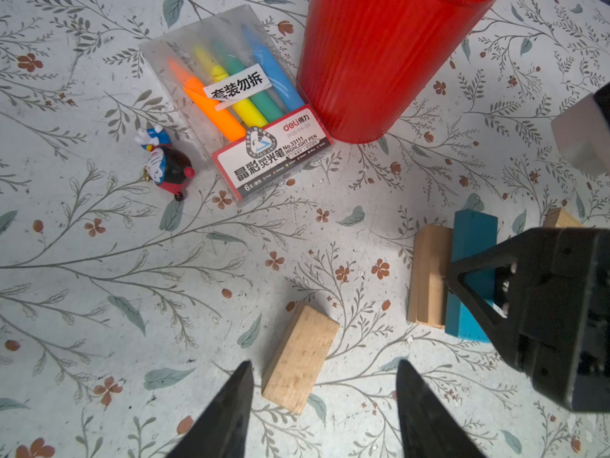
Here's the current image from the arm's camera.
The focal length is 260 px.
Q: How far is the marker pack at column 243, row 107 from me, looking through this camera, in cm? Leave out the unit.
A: 21.2
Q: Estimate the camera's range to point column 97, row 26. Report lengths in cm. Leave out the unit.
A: 22.2
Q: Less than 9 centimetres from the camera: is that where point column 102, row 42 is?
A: no
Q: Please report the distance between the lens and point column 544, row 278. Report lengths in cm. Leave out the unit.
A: 11.3
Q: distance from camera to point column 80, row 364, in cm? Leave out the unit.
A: 18.1
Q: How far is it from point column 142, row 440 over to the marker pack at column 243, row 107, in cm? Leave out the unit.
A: 23.2
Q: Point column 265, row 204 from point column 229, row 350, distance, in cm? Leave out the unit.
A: 10.8
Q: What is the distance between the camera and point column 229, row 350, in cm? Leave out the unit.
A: 19.6
